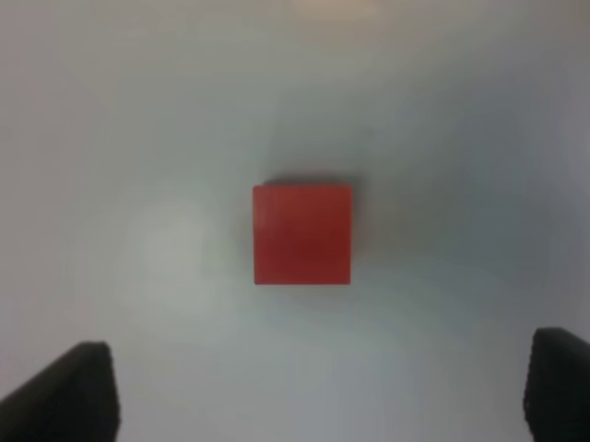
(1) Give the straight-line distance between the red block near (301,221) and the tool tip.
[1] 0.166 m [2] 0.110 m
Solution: [2] 0.110 m
